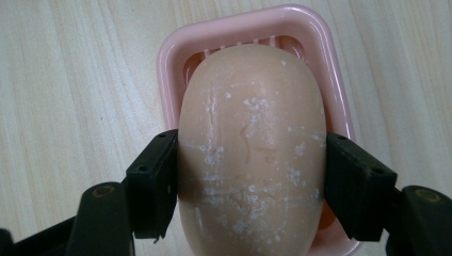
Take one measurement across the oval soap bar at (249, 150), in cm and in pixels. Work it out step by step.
Actual size ≈ 5.0 cm
Endpoints: (178, 150), (324, 150)
Size in the image = 324 - 178 = 146 px
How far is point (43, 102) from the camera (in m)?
0.148
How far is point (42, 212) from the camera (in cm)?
14.7
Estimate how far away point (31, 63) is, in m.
0.150
